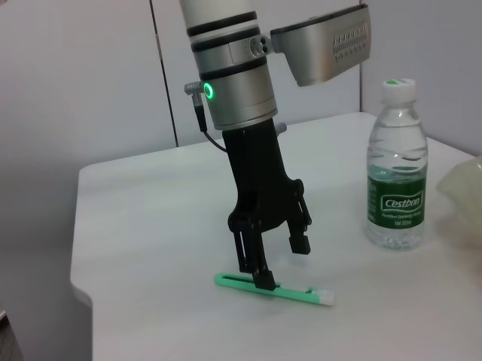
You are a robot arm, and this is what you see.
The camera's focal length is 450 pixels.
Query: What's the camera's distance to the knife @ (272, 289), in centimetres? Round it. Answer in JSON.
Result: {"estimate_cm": 42}
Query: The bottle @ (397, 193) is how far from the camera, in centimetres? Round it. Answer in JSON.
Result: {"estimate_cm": 46}
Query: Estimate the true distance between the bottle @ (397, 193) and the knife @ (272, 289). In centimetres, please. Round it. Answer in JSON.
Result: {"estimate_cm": 16}
